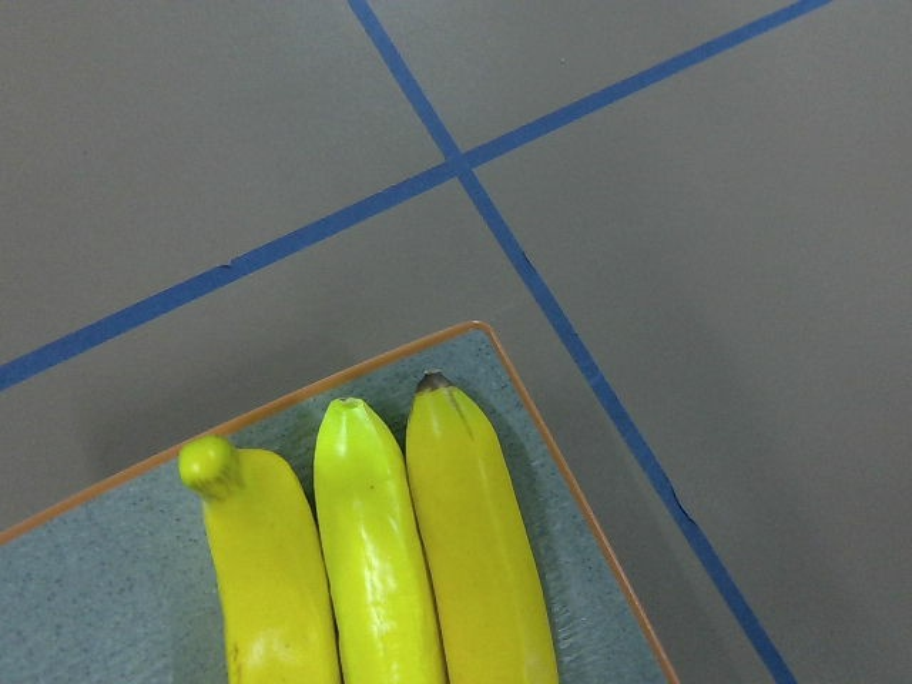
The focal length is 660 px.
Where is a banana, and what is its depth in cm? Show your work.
Position in the image: (261, 530)
Opposite edges: (216, 573), (319, 548)
Size in the image = √((319 − 216)² + (573 − 548)²) = 106 px
True size ≈ 3.4 cm
Distance from the camera = focal length × true size / size in the image = 660 × 3.4 / 106 = 21.2 cm
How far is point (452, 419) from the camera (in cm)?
24.6
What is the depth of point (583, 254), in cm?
37.1
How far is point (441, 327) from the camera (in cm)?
34.0
